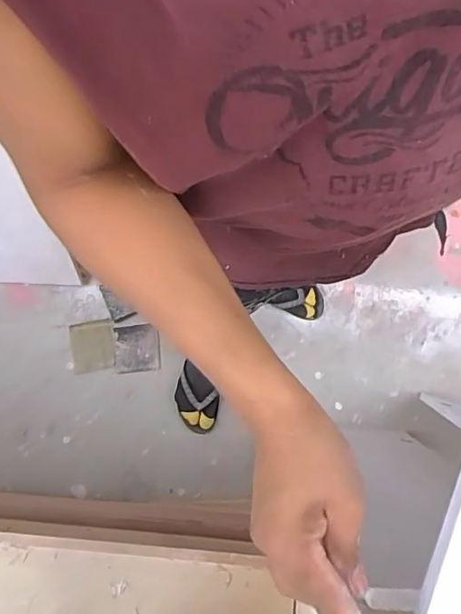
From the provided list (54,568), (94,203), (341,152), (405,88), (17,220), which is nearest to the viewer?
(405,88)

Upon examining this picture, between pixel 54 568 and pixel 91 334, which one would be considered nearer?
pixel 54 568

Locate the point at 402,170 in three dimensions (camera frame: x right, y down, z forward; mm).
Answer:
(103, -82, 314)

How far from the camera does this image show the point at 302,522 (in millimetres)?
321

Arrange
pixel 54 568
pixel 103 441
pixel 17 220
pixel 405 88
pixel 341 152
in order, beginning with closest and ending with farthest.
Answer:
pixel 405 88 < pixel 341 152 < pixel 54 568 < pixel 17 220 < pixel 103 441

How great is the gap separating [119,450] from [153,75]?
3.966 feet

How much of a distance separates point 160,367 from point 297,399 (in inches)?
41.08

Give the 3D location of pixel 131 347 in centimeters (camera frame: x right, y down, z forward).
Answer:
(-25.9, 10.4, 136.9)

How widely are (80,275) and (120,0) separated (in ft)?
4.113

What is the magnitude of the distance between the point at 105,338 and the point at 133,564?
678mm

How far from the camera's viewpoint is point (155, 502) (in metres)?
1.283

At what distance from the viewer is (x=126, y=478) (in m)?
1.297

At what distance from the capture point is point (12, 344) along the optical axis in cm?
136.7

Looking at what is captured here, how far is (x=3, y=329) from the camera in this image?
138.0cm

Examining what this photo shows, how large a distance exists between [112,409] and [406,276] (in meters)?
0.872

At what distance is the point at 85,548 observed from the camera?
31.85 inches

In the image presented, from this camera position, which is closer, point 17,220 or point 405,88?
point 405,88

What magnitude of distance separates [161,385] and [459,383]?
773mm

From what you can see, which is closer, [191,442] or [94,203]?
[94,203]

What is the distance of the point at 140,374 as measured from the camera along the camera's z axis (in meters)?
1.362

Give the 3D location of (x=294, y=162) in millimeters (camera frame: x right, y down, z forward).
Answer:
(40, -89, 323)

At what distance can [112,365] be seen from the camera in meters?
1.367

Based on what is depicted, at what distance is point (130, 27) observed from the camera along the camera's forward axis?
0.673 feet
